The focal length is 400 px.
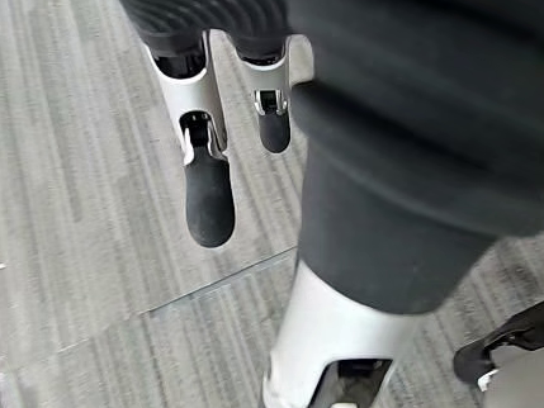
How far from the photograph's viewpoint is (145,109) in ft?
2.52

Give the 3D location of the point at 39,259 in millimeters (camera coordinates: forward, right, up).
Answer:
(784, -437, -107)

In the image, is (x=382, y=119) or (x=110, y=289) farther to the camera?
(x=110, y=289)

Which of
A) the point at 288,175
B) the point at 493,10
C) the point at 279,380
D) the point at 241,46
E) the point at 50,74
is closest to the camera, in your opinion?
the point at 493,10

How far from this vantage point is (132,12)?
10.0 cm

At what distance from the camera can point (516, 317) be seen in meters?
0.47

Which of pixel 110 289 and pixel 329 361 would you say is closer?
pixel 329 361

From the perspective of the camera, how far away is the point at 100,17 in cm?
86.0

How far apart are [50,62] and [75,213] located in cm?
33.6

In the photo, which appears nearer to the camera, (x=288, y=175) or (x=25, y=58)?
(x=288, y=175)

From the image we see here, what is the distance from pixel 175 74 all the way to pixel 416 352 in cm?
50.1

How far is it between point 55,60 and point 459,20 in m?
0.99

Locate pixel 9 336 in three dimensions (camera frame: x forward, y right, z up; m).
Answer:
(0.771, -0.493, -0.252)

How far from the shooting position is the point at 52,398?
0.70 meters

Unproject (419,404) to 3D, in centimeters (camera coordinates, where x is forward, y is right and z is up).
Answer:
(49.2, 19.4, -26.5)

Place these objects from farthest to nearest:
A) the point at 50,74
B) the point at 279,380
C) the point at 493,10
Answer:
the point at 50,74, the point at 279,380, the point at 493,10

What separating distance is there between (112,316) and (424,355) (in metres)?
0.52

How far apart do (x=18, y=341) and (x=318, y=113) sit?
893 millimetres

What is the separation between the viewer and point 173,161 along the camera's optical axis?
2.362ft

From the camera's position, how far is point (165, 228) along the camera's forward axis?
0.70 meters

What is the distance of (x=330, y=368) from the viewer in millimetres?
65

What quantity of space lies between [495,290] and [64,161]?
0.79 metres

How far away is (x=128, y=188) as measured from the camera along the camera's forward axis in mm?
743
